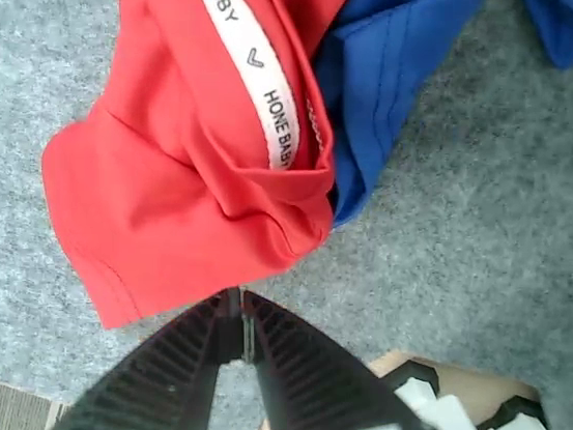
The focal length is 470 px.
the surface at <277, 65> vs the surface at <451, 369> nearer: The surface at <277, 65>.
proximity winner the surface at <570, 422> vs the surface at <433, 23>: The surface at <433, 23>.
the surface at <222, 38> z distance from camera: 11.2 centimetres.
